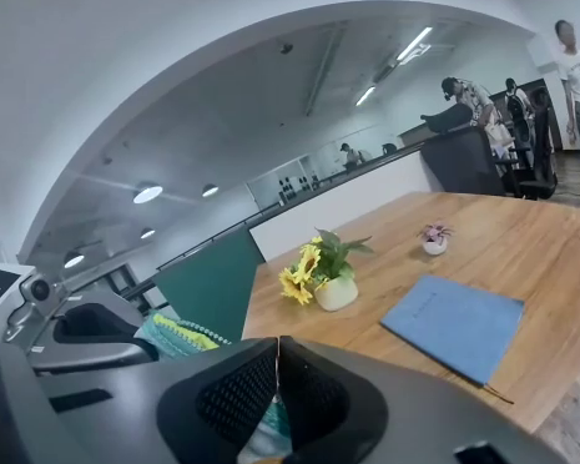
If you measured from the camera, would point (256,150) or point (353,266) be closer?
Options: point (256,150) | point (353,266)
point (353,266)
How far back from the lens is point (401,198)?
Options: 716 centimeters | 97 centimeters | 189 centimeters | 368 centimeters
97 centimeters
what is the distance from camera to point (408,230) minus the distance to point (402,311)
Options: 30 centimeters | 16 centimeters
30 centimeters
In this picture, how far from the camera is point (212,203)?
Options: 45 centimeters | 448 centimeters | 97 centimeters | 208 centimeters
448 centimeters
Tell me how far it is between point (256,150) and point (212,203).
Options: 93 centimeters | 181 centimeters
181 centimeters
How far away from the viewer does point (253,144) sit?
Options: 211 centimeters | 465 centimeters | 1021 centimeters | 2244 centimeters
465 centimeters
